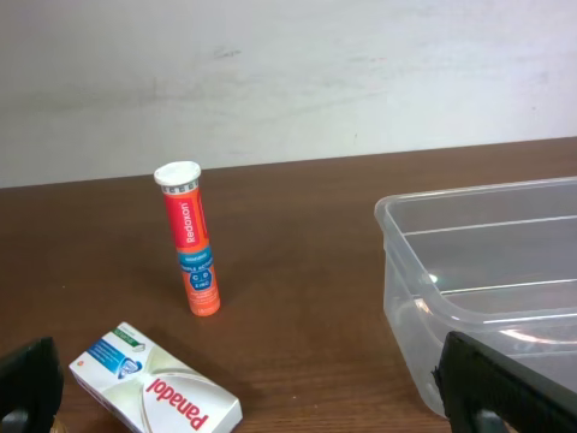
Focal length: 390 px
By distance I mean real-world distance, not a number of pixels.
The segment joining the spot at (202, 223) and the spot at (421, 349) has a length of 0.176m.
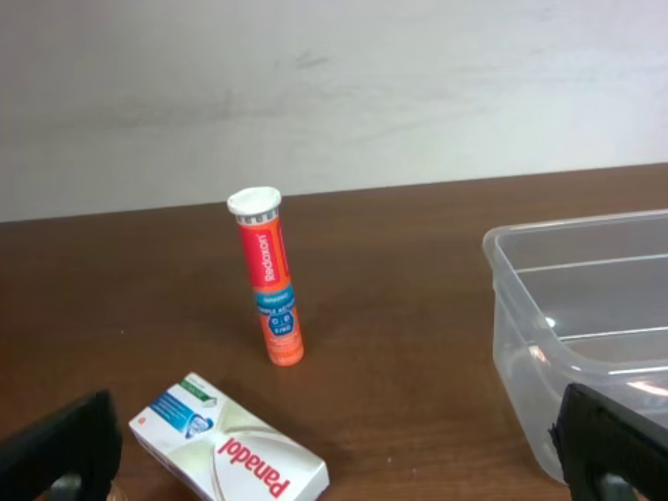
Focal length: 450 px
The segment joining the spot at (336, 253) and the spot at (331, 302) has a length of 0.085m.
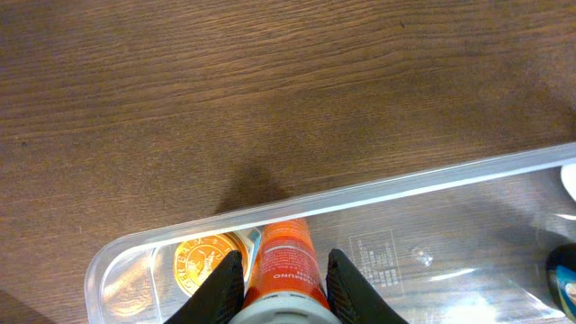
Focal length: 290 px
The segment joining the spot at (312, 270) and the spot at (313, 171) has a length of 0.116m.
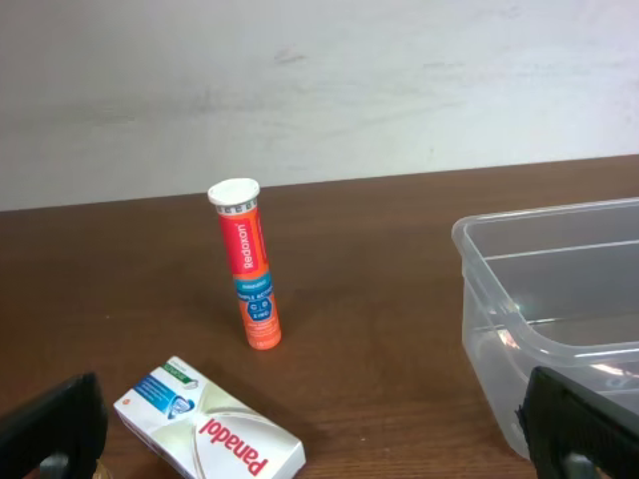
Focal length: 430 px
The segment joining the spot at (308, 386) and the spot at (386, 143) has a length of 0.387m.
